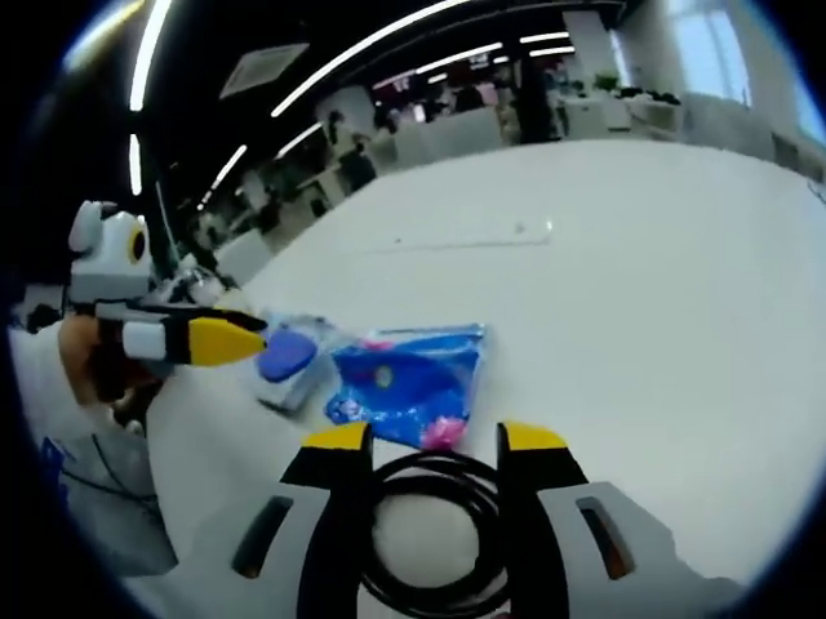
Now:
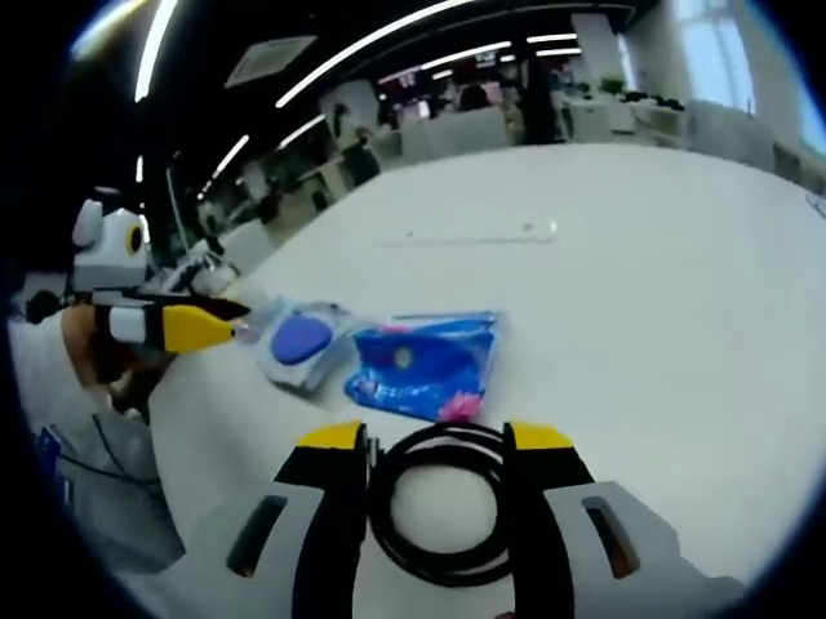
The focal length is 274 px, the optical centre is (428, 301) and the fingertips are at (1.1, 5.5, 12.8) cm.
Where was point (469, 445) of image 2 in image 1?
[449, 476]
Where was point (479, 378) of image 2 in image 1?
[463, 400]
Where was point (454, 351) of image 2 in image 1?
[436, 370]
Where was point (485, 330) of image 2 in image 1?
[471, 347]
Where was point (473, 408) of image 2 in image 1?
[455, 435]
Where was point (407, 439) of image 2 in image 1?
[387, 465]
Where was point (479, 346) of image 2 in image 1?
[463, 365]
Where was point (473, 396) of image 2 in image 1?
[456, 421]
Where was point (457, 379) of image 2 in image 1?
[440, 401]
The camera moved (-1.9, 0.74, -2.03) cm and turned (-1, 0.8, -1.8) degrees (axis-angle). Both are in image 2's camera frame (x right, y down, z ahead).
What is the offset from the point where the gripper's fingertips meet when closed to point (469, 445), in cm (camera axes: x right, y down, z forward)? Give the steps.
Match in image 1: (449, 476)
Lens distortion: noticeable, but triangulation still works here
Without the rotation = (449, 476) rotated by (1, -0.8, 1.8) degrees = (440, 470)
Shift in x = 440 − 469 = -29 px
Pixels from centre = 440 − 428 = 12 px
Depth = (focal length × move right − pixels from centre × move ahead) ÷ shift = (274 × (-1.9) − 12 × (-2.03)) ÷ (-29) = (-520.6 − (-24.36)) ÷ (-29) = -496.24 ÷ (-29) = 17.1 cm
Right of the camera ≈ 2.8 cm
Down from the camera ≈ 10.1 cm
Offset = (right, down, depth) − fingertips = (2.8, 10.1, 17.1) − (1.1, 5.5, 12.8) = (1.7, 4.6, 4.3) cm
Between the fingers? no
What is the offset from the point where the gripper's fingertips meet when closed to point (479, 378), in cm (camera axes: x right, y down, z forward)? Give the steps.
Match in image 1: (463, 400)
Lens distortion: small
Without the rotation = (463, 400) rotated by (1, -0.8, 1.8) degrees = (456, 395)
Shift in x = 456 − 479 = -23 px
Pixels from centre = 456 − 428 = 28 px
Depth = (focal length × move right − pixels from centre × move ahead) ÷ shift = (274 × (-1.9) − 28 × (-2.03)) ÷ (-23) = (-520.6 − (-56.84)) ÷ (-23) = -463.76 ÷ (-23) = 20.2 cm
Right of the camera ≈ 3.9 cm
Down from the camera ≈ 5.9 cm
Offset = (right, down, depth) − fingertips = (3.9, 5.9, 20.2) − (1.1, 5.5, 12.8) = (2.8, 0.4, 7.4) cm
Between the fingers? no
